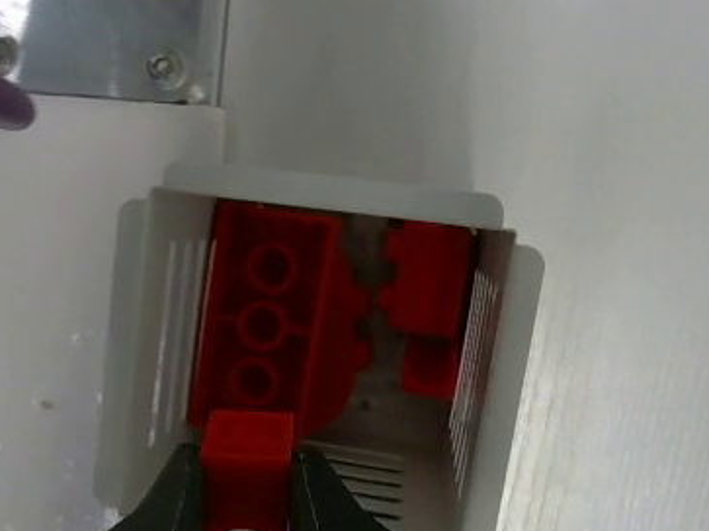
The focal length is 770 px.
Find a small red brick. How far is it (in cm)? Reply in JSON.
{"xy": [249, 455], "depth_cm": 13.7}
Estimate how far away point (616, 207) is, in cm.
23.8
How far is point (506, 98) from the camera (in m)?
0.239
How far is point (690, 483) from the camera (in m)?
0.247
